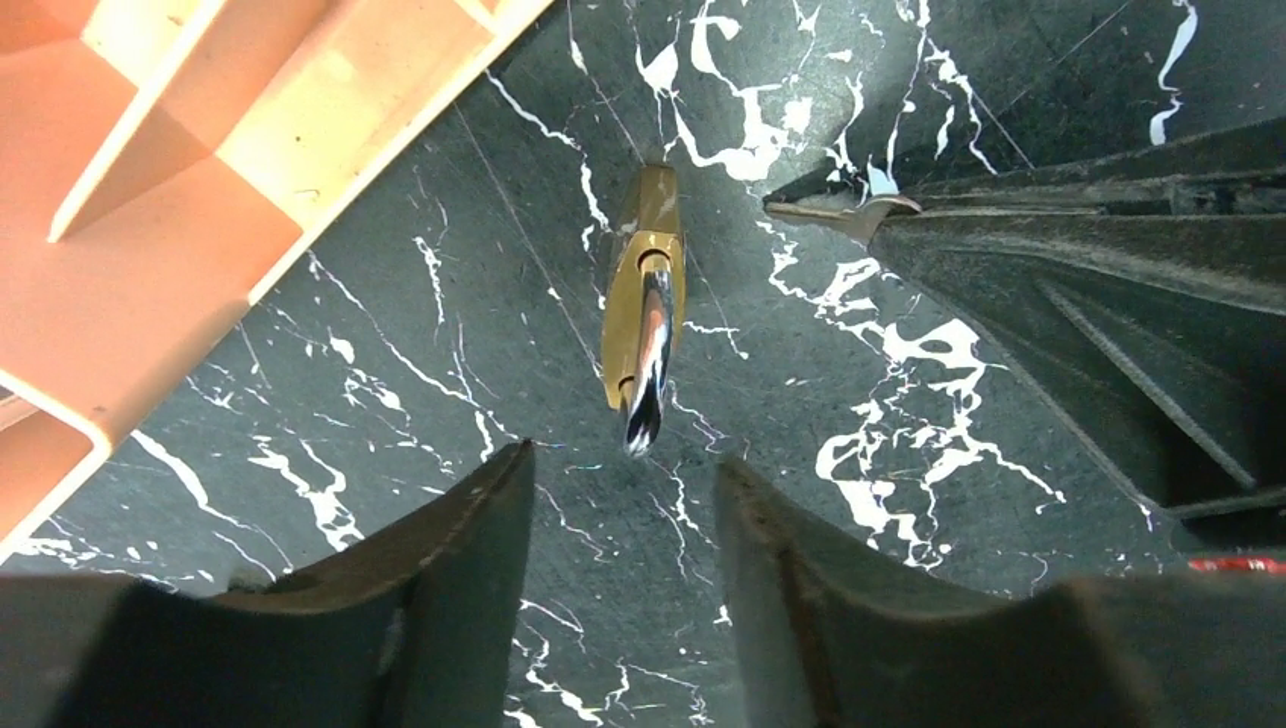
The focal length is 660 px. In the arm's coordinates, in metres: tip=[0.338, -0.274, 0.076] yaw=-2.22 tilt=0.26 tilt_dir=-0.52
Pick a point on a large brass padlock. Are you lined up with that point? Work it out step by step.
Large brass padlock: pixel (645, 291)
Going straight down, the gripper lands at: (629, 326)
Error right in the image ≈ 0.005 m
Error up in the image ≈ 0.039 m
Image right, in the arm's axes = (cos(yaw), sin(yaw)) = (cos(-2.22), sin(-2.22)) = (-0.605, -0.797)
Image up, in the arm's axes = (-sin(yaw), cos(yaw)) = (0.797, -0.605)
Move = error right * image right + error up * image up = 0.005 * (-0.605, -0.797) + 0.039 * (0.797, -0.605) = (0.028, -0.028) m
Target = tip + move = (0.338, -0.274) + (0.028, -0.028) = (0.366, -0.302) m
Length of the move = sqrt(0.028^2 + (-0.028)^2) = 0.040 m
Lined up (within 0.02 m)? 0.040 >= 0.02, so no
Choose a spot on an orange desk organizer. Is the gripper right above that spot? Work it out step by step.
Orange desk organizer: pixel (135, 140)
Going straight down, the gripper lands at: (629, 326)
Error right in the image ≈ -0.077 m
Error up in the image ≈ 0.071 m
Image right, in the arm's axes = (cos(yaw), sin(yaw)) = (cos(-2.22), sin(-2.22)) = (-0.605, -0.797)
Image up, in the arm's axes = (-sin(yaw), cos(yaw)) = (0.797, -0.605)
Move = error right * image right + error up * image up = -0.077 * (-0.605, -0.797) + 0.071 * (0.797, -0.605) = (0.103, 0.018) m
Target = tip + move = (0.338, -0.274) + (0.103, 0.018) = (0.441, -0.256) m
Length of the move = sqrt(0.103^2 + 0.018^2) = 0.105 m
Lined up (within 0.02 m)? 0.105 >= 0.02, so no
